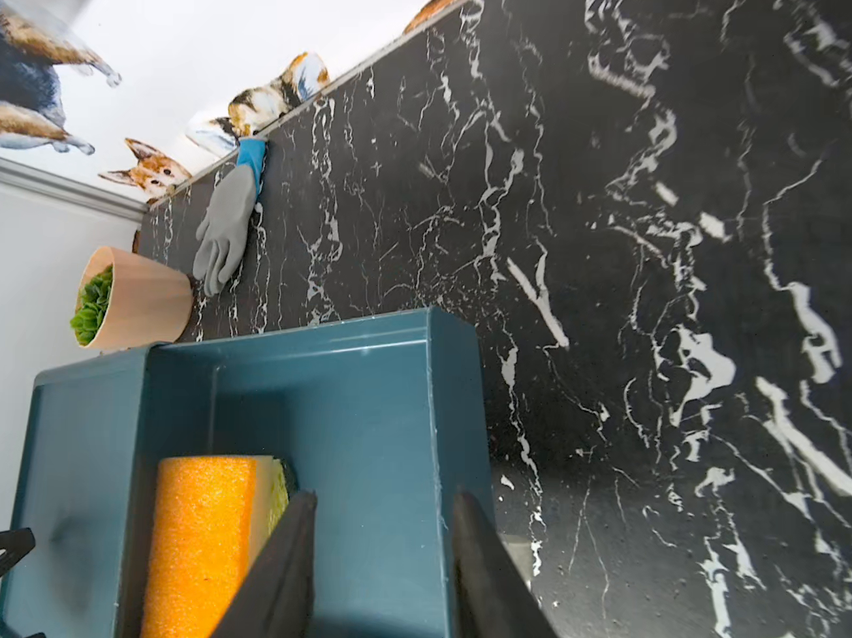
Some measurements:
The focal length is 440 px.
Lateral offset direction of the sponge at x=221, y=501 relative to the TCP: left or right?
1: right
2: left
Answer: 2
Going 4 centimeters along the direction the fingers point: short of the sponge at x=221, y=501 still?
1: Yes
2: No
Answer: 1
